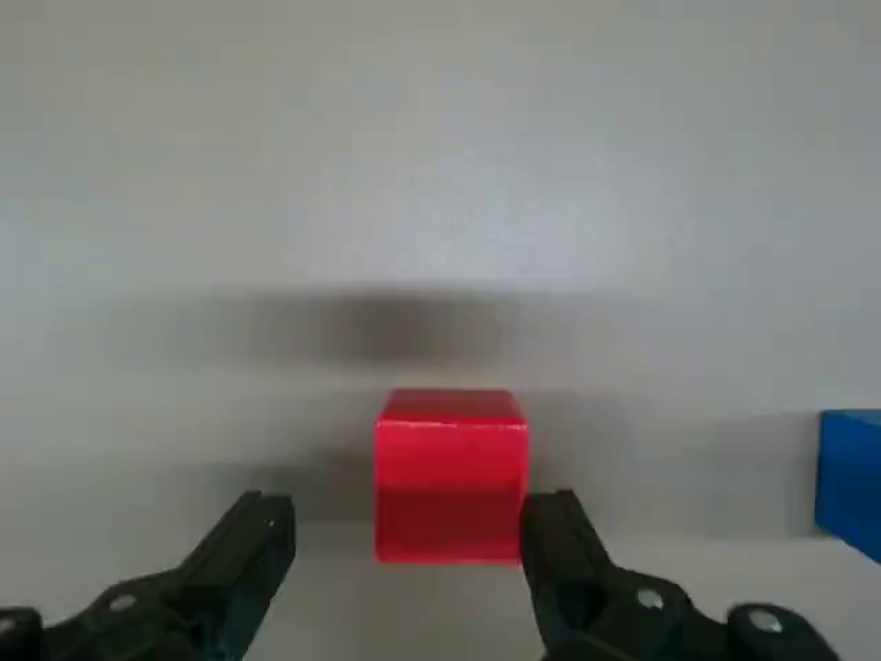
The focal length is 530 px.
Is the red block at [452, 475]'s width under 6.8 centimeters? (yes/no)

yes

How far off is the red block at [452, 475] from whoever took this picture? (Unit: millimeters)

169 millimeters

